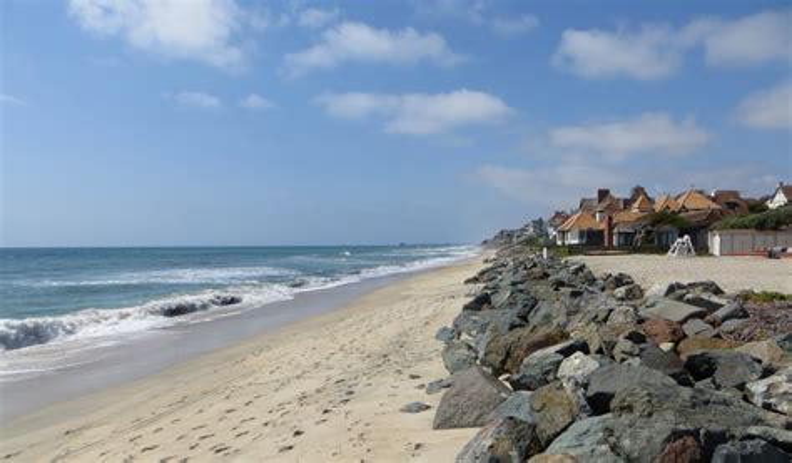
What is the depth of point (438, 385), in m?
7.371
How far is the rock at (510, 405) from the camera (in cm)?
513.3
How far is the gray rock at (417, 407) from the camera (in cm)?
661.3
